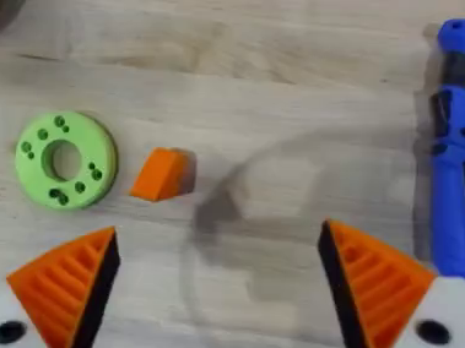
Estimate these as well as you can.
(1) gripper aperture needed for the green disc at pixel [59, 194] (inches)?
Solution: about 3.6 inches
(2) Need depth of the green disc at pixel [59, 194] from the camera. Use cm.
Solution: about 40.6 centimetres
